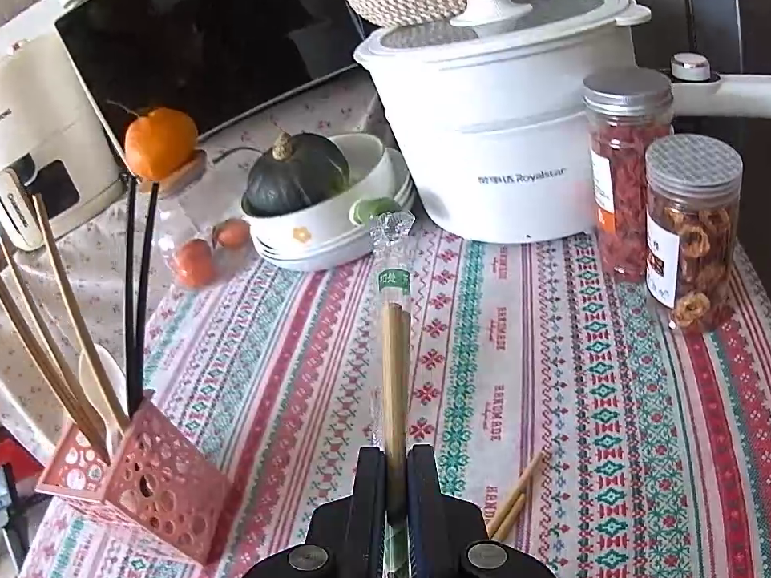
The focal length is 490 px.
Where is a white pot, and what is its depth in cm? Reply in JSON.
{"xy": [500, 156], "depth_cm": 32.5}
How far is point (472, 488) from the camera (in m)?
0.267
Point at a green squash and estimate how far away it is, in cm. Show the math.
Pixel: (298, 171)
Edges: (244, 192), (341, 150)
Size in pixels = √((341 − 244)² + (192 − 150)²) = 106 px
Physical size ≈ 9.7 cm
Depth = focal length × physical size ÷ size in pixels = 490 × 9.7 ÷ 106 = 44.8 cm
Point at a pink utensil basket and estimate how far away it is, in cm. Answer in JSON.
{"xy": [139, 476], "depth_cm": 24.1}
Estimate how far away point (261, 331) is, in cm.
42.4
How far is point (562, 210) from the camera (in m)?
0.350
